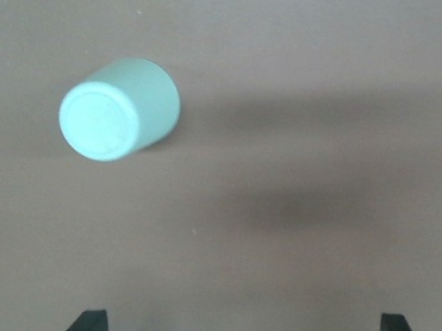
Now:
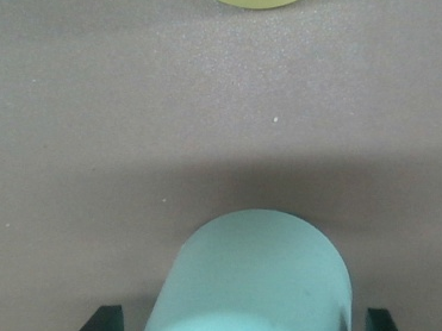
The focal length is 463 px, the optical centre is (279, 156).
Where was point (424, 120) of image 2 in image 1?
[211, 15]
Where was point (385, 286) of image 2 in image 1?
[195, 97]
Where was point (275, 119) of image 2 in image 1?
[140, 13]
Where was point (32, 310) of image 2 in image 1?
[24, 107]
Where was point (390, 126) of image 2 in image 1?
[194, 17]
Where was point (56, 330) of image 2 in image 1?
[36, 117]
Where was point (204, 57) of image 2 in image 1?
out of view
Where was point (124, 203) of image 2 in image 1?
[66, 53]
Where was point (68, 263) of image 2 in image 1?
[40, 83]
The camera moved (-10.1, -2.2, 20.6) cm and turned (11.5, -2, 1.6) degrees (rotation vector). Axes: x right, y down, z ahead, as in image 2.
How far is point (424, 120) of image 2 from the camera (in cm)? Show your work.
Match in image 1: (211, 15)
Lens distortion: small
With the camera's turn undone = (211, 15) rotated by (-11.5, 2, -1.6) degrees = (227, 114)
Disparity in x = 227 - 424 = -197 px
Pixels from centre = 227 - 279 = -52 px
Depth = (focal length × move right - pixels from centre × move ahead) / disparity = (463 × (-10.1) - (-52) × 20.6) / (-197) = (-4676.3 - (-1071.2)) / (-197) = -3605.1 / (-197) = 18.3 cm
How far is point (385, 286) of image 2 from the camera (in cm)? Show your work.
Match in image 1: (195, 97)
Lens distortion: small
With the camera's turn undone = (195, 97) rotated by (-11.5, 2, -1.6) degrees = (212, 192)
Disparity in x = 212 - 385 = -173 px
Pixels from centre = 212 - 279 = -67 px
Depth = (focal length × move right - pixels from centre × move ahead) / disparity = (463 × (-10.1) - (-67) × 20.6) / (-173) = (-4676.3 - (-1380.2)) / (-173) = -3296.1 / (-173) = 19.1 cm
